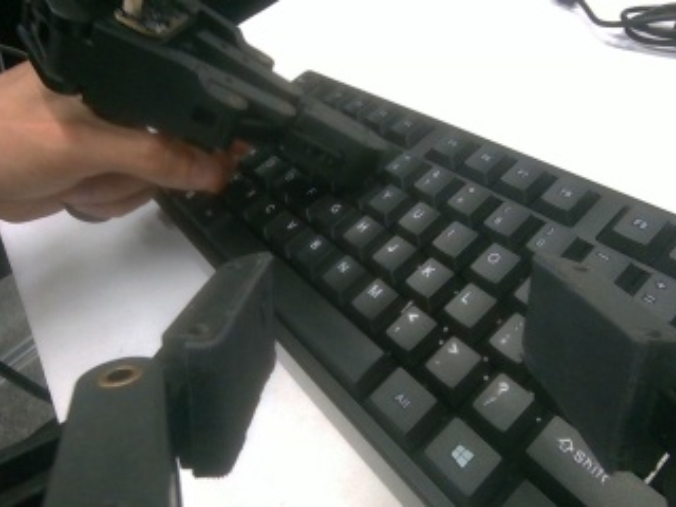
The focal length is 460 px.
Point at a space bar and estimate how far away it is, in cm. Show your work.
Pixel: (339, 343)
Edges: (305, 344), (338, 311)
Span in pixels = √((338 - 305)² + (344 - 311)²) = 47 px
Real span ≈ 1.7 cm
Distance = focal length · real span / span in pixels = 460 · 1.7 / 47 = 16.6 cm
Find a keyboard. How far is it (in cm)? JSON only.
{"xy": [406, 248], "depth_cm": 17.9}
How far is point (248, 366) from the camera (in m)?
0.082
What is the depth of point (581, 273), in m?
0.085
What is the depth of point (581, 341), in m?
0.078
